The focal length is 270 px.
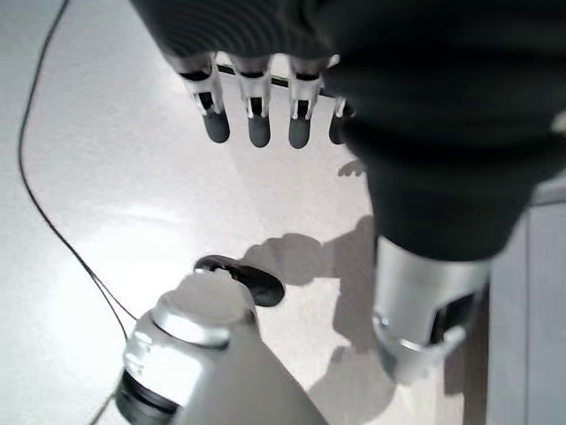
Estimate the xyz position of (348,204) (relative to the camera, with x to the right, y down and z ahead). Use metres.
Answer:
(0.162, -0.072, 0.625)

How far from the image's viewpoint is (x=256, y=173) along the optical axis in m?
0.612

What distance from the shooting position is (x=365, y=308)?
58.5 cm

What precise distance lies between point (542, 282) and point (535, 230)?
0.082m

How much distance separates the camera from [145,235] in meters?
0.564

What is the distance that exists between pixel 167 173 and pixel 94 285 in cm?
26.9

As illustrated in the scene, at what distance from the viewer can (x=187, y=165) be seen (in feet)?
1.961

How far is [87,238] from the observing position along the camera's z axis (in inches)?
21.73

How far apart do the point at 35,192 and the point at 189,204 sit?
0.307 m

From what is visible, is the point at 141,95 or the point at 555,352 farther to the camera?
the point at 141,95

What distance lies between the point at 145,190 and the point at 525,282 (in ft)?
2.339

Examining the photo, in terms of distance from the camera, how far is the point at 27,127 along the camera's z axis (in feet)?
1.900

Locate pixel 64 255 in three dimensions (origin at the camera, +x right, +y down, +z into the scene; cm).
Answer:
(-42.8, 4.1, 54.2)

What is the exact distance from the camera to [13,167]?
1.846 feet

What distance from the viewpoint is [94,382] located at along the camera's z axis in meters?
0.509

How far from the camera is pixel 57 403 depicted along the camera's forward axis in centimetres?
49.7

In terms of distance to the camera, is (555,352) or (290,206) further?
(290,206)

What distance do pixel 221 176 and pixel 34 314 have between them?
0.449 meters

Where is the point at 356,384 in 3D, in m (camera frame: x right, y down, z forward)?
(0.159, 0.306, 0.557)

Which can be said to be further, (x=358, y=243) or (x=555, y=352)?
(x=358, y=243)

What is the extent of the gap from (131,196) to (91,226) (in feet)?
0.319
